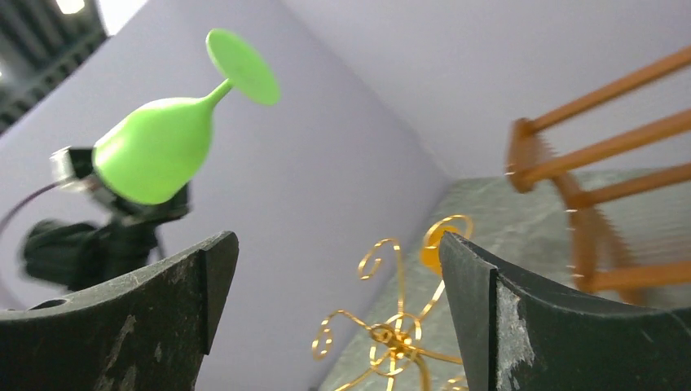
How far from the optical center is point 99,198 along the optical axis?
0.391 metres

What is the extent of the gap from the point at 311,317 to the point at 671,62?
32.43 inches

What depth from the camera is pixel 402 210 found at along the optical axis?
1.004m

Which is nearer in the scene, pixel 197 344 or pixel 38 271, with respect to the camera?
pixel 197 344

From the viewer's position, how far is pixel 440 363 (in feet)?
2.140

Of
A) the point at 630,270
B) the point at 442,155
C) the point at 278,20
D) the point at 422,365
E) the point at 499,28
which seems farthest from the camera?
the point at 442,155

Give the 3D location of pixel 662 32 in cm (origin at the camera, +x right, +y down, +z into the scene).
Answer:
(38.5, -20.0, 43.5)

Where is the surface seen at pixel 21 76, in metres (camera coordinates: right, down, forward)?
(-2.304, -0.815, 2.441)

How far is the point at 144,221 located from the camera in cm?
39.3

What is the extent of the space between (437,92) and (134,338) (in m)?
0.803

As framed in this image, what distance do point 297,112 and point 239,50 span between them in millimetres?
595

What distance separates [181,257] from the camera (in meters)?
0.107

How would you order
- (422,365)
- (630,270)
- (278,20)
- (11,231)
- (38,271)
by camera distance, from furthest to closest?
(278,20) > (11,231) > (38,271) > (630,270) > (422,365)

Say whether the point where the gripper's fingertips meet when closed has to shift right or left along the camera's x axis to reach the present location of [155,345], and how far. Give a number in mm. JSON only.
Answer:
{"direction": "left", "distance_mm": 43}

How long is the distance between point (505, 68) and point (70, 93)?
2.802 ft

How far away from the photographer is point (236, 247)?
0.151 meters

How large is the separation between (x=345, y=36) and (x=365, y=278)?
2.027ft

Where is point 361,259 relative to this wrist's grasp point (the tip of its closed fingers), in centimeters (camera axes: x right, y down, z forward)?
(3.1, 15.8, 80.3)

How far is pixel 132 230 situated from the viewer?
0.404 metres

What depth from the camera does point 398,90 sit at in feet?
2.926

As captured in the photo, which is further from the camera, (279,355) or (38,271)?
(279,355)

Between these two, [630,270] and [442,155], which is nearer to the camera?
[630,270]

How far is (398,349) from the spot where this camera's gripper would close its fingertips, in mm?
204

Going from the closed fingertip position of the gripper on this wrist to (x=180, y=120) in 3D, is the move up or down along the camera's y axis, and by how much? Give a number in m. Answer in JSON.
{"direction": "up", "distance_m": 0.088}

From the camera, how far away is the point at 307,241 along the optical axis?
2.939ft

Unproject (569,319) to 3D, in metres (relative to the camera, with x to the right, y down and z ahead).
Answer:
(0.037, 0.021, 0.060)

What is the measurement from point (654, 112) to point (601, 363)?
63.9 cm
